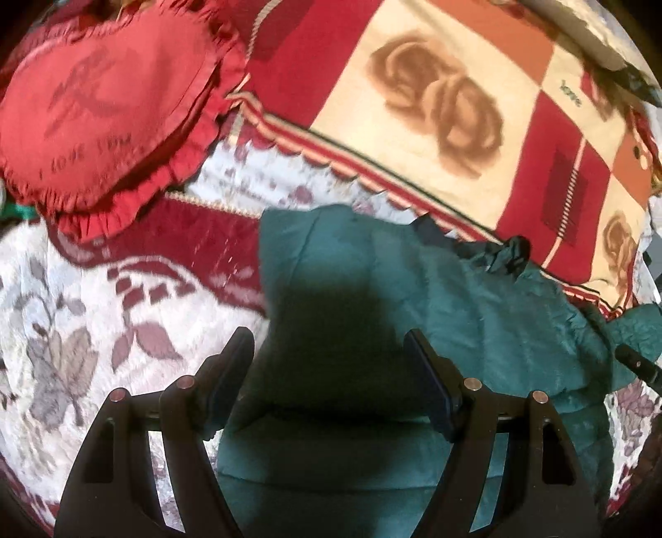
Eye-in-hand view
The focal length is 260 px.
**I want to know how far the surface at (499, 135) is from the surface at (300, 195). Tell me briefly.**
They're about 28.7 centimetres apart.

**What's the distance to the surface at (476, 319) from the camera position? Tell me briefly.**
Around 15.6 centimetres.

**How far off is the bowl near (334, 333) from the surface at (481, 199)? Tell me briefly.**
I don't see a bowl.

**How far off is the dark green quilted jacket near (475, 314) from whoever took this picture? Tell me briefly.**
That's 15.9 centimetres.

